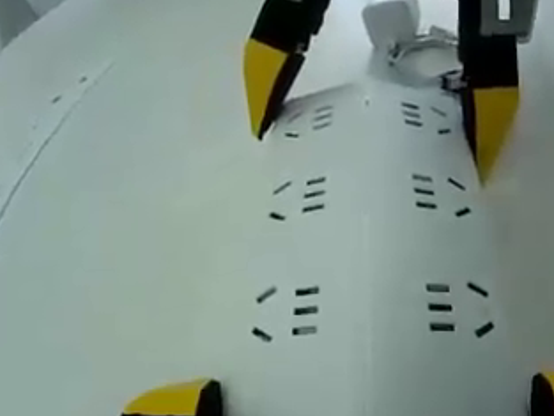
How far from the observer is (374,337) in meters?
0.091

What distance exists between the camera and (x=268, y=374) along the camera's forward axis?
9.5cm

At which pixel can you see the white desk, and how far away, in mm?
(50, 296), 172 mm

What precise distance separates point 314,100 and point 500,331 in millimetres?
131

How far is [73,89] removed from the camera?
0.328 m

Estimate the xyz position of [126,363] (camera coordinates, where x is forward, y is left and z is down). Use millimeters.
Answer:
(141, 67, 64)

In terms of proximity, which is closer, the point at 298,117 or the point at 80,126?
the point at 298,117

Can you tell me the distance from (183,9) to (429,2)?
0.285m

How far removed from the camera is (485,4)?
0.115 meters

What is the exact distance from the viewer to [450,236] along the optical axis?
0.110 m

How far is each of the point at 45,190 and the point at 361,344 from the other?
240 millimetres

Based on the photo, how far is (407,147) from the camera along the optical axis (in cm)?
13.9

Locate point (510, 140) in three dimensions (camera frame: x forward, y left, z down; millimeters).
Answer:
(173, -125, -38)

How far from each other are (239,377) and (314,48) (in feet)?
0.798

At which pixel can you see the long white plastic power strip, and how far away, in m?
[370,349], 0.089 m

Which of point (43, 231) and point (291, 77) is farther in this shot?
point (43, 231)

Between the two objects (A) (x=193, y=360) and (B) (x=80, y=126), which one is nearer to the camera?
(A) (x=193, y=360)

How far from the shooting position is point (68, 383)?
0.458ft

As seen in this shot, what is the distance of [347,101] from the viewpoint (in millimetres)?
163
